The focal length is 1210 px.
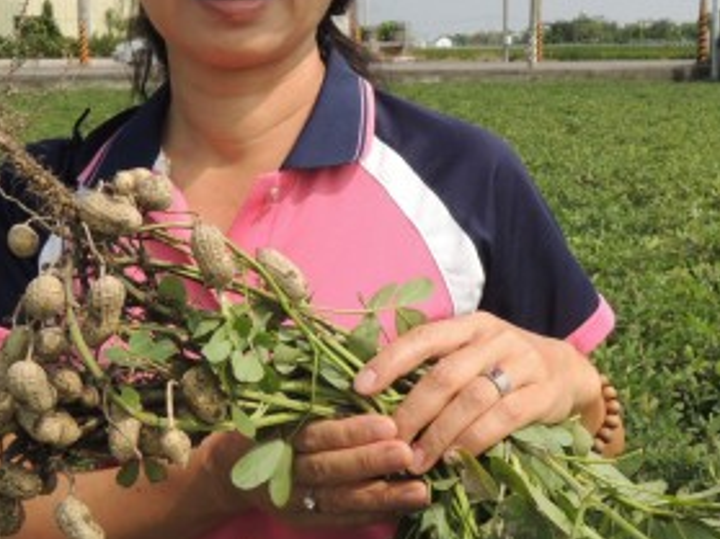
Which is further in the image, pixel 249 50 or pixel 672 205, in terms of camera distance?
pixel 672 205

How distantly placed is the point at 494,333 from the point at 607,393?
0.37 m

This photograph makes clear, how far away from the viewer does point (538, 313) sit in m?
1.68

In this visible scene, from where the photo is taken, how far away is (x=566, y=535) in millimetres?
1270

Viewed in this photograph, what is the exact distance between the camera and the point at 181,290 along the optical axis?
4.31 ft

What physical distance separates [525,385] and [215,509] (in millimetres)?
410

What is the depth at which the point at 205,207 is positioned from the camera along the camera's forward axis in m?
1.70

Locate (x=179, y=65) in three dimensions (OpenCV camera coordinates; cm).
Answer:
(-25, -28, 169)

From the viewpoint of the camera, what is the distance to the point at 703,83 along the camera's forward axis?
31.1m

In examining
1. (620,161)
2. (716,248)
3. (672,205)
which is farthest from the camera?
(620,161)

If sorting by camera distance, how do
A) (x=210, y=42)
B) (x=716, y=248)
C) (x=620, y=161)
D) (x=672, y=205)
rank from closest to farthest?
1. (x=210, y=42)
2. (x=716, y=248)
3. (x=672, y=205)
4. (x=620, y=161)

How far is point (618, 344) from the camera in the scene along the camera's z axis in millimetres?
4701

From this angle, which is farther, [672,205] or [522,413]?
[672,205]

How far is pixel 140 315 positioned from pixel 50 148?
1.68 ft

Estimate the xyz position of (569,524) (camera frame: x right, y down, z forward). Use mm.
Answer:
(218, 265, 1270)

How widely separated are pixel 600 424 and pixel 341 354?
17.5 inches

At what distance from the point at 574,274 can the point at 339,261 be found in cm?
35

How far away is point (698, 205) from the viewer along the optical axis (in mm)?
8447

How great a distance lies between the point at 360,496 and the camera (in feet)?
4.17

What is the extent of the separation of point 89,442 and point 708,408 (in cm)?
335

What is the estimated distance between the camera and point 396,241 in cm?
161

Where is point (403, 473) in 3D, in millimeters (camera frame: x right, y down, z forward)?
(47, 214, 1299)

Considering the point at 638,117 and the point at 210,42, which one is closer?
the point at 210,42
